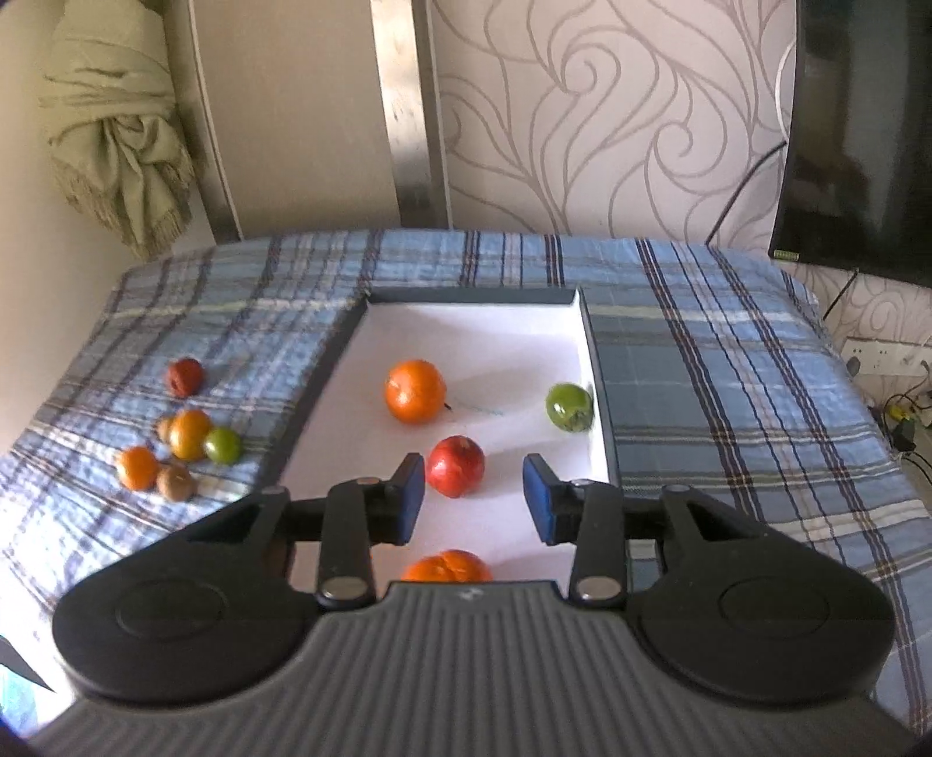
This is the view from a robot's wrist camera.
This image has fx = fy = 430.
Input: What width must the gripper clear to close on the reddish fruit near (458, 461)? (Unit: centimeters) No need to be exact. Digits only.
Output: 3
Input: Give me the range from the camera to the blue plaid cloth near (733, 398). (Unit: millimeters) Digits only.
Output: 268
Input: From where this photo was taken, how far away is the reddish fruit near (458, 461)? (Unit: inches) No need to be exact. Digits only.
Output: 9
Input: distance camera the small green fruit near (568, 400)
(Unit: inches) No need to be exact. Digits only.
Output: 10
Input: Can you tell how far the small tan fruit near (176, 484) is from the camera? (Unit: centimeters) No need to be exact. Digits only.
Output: 22
